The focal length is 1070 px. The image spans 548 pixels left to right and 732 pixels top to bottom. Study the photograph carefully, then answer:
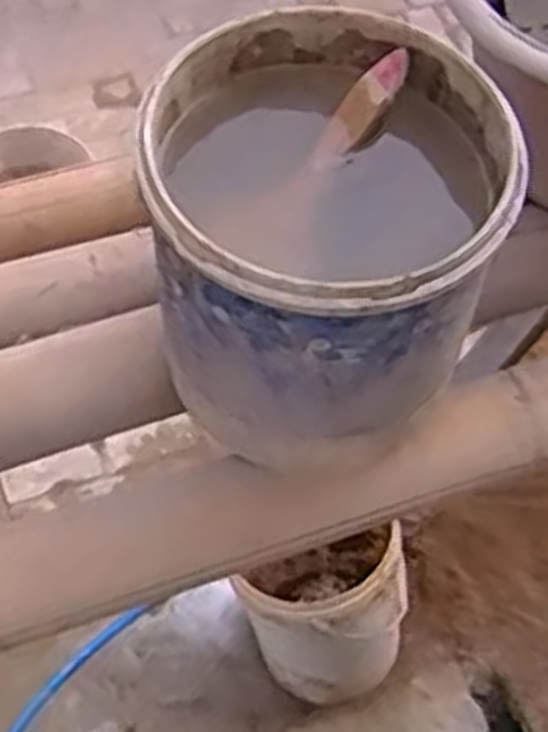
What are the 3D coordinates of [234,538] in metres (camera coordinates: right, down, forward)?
(-0.021, 0.094, 0.612)

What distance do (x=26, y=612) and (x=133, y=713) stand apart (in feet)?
4.753

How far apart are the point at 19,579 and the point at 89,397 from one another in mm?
114

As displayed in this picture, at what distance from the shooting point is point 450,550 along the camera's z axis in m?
2.069

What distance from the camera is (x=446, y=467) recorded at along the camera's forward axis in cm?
62.0

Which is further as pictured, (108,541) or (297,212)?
(108,541)

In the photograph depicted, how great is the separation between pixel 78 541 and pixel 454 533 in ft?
5.142

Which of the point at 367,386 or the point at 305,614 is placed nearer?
the point at 367,386

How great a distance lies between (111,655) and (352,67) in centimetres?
163.2

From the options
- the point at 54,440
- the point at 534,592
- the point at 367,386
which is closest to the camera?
the point at 367,386

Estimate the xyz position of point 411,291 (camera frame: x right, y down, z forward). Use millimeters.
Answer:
(59, -32, 455)

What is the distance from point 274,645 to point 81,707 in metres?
0.361

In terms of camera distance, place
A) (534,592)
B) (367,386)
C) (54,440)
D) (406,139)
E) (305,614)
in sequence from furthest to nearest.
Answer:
(534,592), (305,614), (54,440), (406,139), (367,386)

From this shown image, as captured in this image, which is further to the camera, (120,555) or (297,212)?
(120,555)

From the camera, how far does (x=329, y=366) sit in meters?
0.505

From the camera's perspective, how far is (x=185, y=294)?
0.513 meters

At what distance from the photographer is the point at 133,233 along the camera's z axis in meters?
0.689

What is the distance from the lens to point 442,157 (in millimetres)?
569

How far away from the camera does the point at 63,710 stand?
1948 millimetres

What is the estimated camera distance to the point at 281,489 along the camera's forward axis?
614 millimetres

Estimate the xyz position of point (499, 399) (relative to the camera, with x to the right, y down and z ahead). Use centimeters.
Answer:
(13.3, 1.9, 63.4)

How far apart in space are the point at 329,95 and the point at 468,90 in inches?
3.06

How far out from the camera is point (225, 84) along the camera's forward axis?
54.8 cm
